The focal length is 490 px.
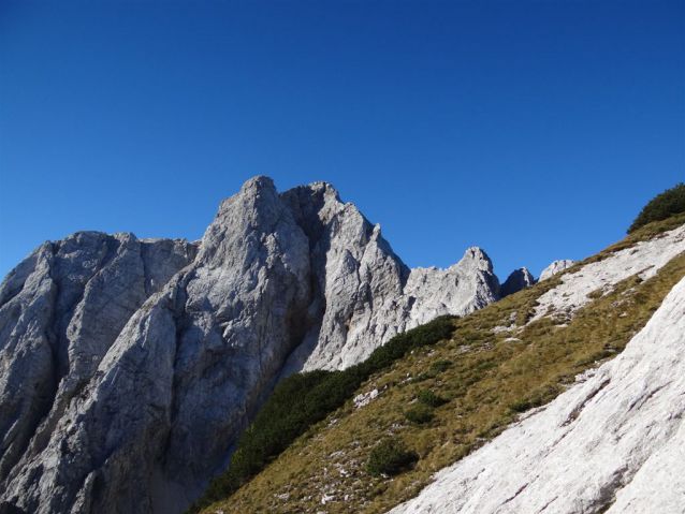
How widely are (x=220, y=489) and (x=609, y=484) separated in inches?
778

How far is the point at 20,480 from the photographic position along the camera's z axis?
60.1 meters

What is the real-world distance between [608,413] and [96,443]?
66150mm

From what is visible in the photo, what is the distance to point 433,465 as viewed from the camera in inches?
602

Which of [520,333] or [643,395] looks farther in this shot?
[520,333]

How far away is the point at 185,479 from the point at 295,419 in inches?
1880

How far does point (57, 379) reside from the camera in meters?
77.2

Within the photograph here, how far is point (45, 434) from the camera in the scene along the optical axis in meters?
67.7

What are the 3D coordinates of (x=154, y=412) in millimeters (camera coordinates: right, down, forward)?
(-25475, 21073, 66532)

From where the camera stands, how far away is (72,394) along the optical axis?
70785mm

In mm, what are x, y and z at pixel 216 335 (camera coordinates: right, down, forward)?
(-19601, 12207, 76483)

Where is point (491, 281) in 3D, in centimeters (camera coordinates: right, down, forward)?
(2260, 378, 7481)

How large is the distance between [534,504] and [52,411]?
252 ft

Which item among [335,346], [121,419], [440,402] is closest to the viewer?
[440,402]

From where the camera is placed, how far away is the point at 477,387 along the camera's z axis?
65.1 feet

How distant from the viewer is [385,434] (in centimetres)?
1921

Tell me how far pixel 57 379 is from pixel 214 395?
26680mm

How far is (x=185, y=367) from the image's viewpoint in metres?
72.1

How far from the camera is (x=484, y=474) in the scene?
475 inches

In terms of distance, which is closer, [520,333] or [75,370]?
[520,333]

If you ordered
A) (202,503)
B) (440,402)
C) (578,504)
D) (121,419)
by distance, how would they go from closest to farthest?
(578,504)
(440,402)
(202,503)
(121,419)

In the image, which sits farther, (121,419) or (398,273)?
(398,273)

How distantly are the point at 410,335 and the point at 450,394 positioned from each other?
412 inches
